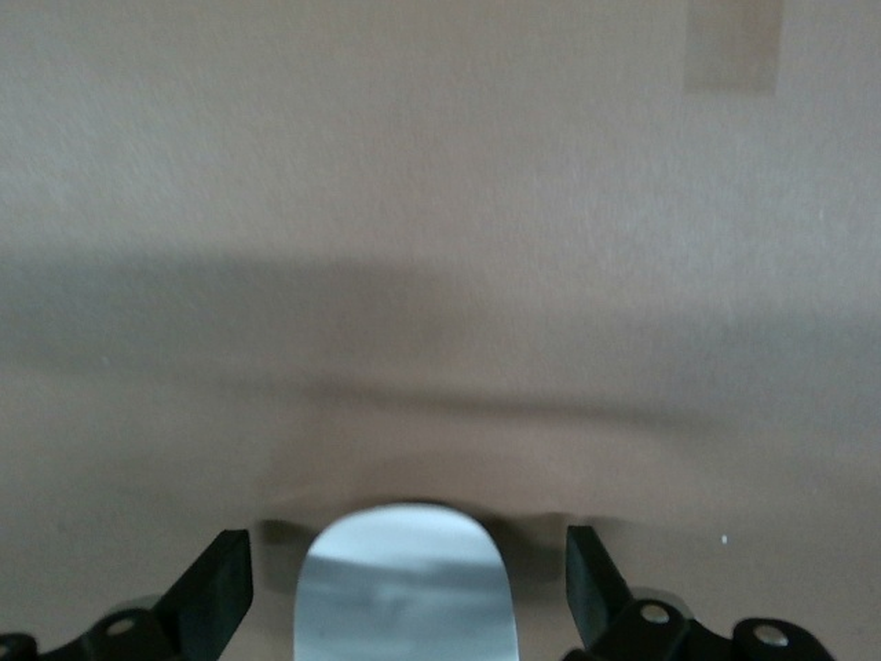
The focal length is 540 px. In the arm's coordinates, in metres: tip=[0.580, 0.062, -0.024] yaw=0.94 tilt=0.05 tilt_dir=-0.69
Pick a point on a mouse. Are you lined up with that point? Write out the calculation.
Mouse: at (408, 585)
Going straight down, the gripper lands at: (411, 538)
Error right in the picture ≈ 0.000 m
Error up in the picture ≈ -0.004 m
Picture right, in the arm's axes = (cos(yaw), sin(yaw)) = (cos(0.94), sin(0.94)) = (0.590, 0.808)
Picture up, in the arm's axes = (-sin(yaw), cos(yaw)) = (-0.808, 0.590)
Move = error right × picture right + error up × picture up = 0.000 × (0.590, 0.808) + (-0.004) × (-0.808, 0.590) = (0.003, -0.002) m
Goal = tip + move = (0.580, 0.062) + (0.003, -0.002) = (0.583, 0.060) m
Distance to move = √(0.003² + (-0.002)²) = 0.004 m
Lined up (within 0.02 m)? 0.004 < 0.02, so yes
